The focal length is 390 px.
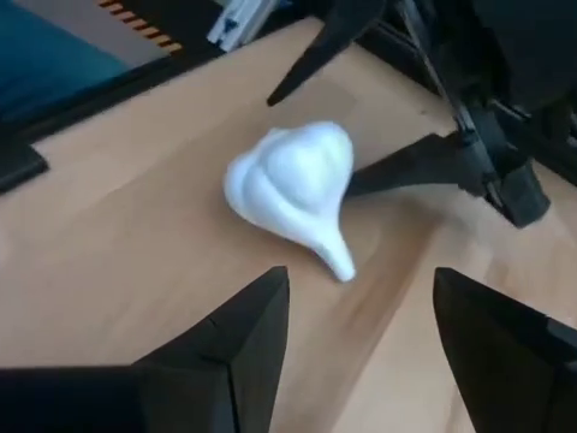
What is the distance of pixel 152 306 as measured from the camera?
0.529 ft

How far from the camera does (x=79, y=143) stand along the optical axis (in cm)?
19.9

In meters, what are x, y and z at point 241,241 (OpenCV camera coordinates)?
(-0.022, 0.012, 0.189)

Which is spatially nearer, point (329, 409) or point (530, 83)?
point (530, 83)

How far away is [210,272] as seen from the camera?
17.6 cm

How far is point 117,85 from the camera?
0.228 m

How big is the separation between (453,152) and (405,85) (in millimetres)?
146

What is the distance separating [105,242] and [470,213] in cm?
20.6

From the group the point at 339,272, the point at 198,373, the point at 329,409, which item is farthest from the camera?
the point at 339,272

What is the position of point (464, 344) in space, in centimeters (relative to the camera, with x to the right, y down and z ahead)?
(3.9, 2.8, 8.2)

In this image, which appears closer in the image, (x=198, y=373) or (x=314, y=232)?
(x=198, y=373)

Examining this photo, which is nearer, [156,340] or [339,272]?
[156,340]

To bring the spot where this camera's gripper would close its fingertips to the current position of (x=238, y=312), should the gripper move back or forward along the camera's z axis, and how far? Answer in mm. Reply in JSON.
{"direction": "back", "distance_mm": 29}

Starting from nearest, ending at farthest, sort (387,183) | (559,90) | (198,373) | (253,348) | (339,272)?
(198,373)
(253,348)
(559,90)
(339,272)
(387,183)

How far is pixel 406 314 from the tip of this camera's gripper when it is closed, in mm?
92

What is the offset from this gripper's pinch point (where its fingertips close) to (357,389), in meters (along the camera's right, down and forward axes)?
(0.008, 0.053, 0.053)

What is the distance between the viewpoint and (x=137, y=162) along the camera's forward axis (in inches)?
7.91

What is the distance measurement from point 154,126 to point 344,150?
0.110 m

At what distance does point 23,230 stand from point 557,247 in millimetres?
296

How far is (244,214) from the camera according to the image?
169mm

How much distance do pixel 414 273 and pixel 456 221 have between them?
56 mm

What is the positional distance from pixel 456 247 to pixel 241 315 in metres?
0.180

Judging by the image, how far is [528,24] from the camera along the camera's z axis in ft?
0.393

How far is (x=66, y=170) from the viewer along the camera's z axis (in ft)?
0.619

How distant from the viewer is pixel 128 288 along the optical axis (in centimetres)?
16.3

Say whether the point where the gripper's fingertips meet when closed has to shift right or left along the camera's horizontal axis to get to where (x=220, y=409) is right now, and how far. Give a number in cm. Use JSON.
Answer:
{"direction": "left", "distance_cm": 3.0}

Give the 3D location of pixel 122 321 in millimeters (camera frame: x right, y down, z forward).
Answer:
(-63, 40, 155)
